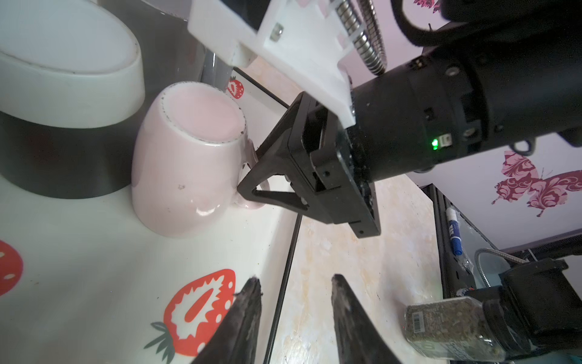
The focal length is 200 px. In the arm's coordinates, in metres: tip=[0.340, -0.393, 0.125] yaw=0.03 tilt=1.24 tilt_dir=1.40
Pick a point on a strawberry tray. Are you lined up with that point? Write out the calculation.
Strawberry tray: at (78, 252)
Spot straight below the gripper: (226, 324)
Offset right in the image ~ -0.110 m
Offset up in the image ~ 0.032 m
Image right, in the arm's axes = (cos(yaw), sin(yaw)) = (cos(0.03), sin(0.03)) = (1.000, 0.030)
Image up, in the arm's axes = (-sin(yaw), cos(yaw)) = (-0.030, 1.000)
Move = offset right * image right + offset up * image up = -0.110 * (1.000, 0.030) + 0.032 * (-0.030, 1.000) = (-0.111, 0.029) m
Target = tip + move = (0.340, -0.393) + (-0.111, 0.029) = (0.229, -0.364) m
Distance to move = sqrt((-0.111)**2 + 0.029**2) = 0.115 m
Lined up (within 0.02 m)? 0.115 >= 0.02, so no
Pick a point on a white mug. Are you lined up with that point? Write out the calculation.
White mug: at (63, 79)
Spot straight below the gripper: (226, 324)
Offset right in the image ~ -0.122 m
Offset up in the image ~ 0.070 m
Image right, in the arm's axes = (cos(yaw), sin(yaw)) = (cos(0.03), sin(0.03)) = (1.000, 0.030)
Image up, in the arm's axes = (-sin(yaw), cos(yaw)) = (-0.030, 1.000)
Move = offset right * image right + offset up * image up = -0.122 * (1.000, 0.030) + 0.070 * (-0.030, 1.000) = (-0.124, 0.066) m
Target = tip + move = (0.340, -0.393) + (-0.124, 0.066) = (0.216, -0.327) m
Distance to move = sqrt((-0.124)**2 + 0.066**2) = 0.140 m
Lined up (within 0.02 m)? 0.140 >= 0.02, so no
